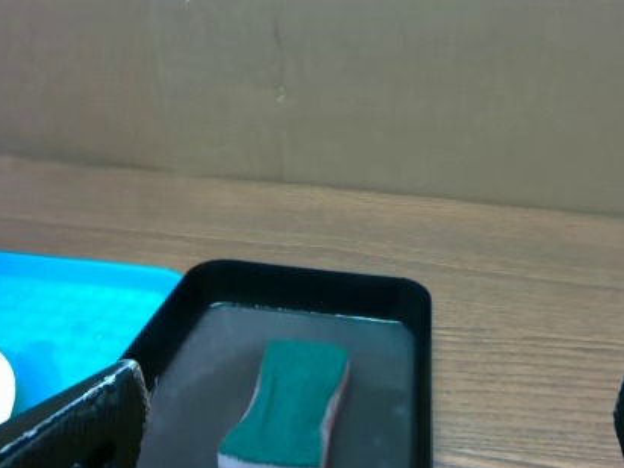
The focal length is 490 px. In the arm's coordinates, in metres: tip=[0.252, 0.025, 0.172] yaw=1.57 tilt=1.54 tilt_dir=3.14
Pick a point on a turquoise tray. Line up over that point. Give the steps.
Turquoise tray: at (58, 309)
Going straight down, the gripper lands: below the picture
Error right in the picture ≈ -0.241 m
Error up in the picture ≈ 0.235 m
Picture right, in the arm's axes = (cos(yaw), sin(yaw)) = (cos(1.57), sin(1.57)) = (0.001, 1.000)
Picture up, in the arm's axes = (-sin(yaw), cos(yaw)) = (-1.000, 0.001)
Move = error right · picture right + error up · picture up = -0.241 · (0.001, 1.000) + 0.235 · (-1.000, 0.001) = (-0.235, -0.241) m
Goal = tip + move = (0.252, 0.025) + (-0.235, -0.241) = (0.017, -0.216) m
Length of the move = √((-0.235)² + (-0.241)²) = 0.337 m
Lined up before the move (within 0.02 m)? 0.337 ≥ 0.02, so no
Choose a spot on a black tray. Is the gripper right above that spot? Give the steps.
Black tray: at (247, 285)
Going straight down, the gripper lands: below the picture
Error right in the picture ≈ -0.097 m
Error up in the picture ≈ 0.255 m
Picture right, in the arm's axes = (cos(yaw), sin(yaw)) = (cos(1.57), sin(1.57)) = (0.001, 1.000)
Picture up, in the arm's axes = (-sin(yaw), cos(yaw)) = (-1.000, 0.001)
Move = error right · picture right + error up · picture up = -0.097 · (0.001, 1.000) + 0.255 · (-1.000, 0.001) = (-0.255, -0.097) m
Goal = tip + move = (0.252, 0.025) + (-0.255, -0.097) = (-0.003, -0.072) m
Length of the move = √((-0.255)² + (-0.097)²) = 0.273 m
Lined up (within 0.02 m)? 0.273 ≥ 0.02, so no
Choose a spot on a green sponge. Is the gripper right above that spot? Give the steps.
Green sponge: at (277, 436)
Going straight down, the gripper lands: below the picture
Error right in the picture ≈ -0.044 m
Error up in the picture ≈ 0.109 m
Picture right, in the arm's axes = (cos(yaw), sin(yaw)) = (cos(1.57), sin(1.57)) = (0.001, 1.000)
Picture up, in the arm's axes = (-sin(yaw), cos(yaw)) = (-1.000, 0.001)
Move = error right · picture right + error up · picture up = -0.044 · (0.001, 1.000) + 0.109 · (-1.000, 0.001) = (-0.109, -0.044) m
Goal = tip + move = (0.252, 0.025) + (-0.109, -0.044) = (0.143, -0.019) m
Length of the move = √((-0.109)² + (-0.044)²) = 0.118 m
Lined up (within 0.02 m)? 0.118 ≥ 0.02, so no
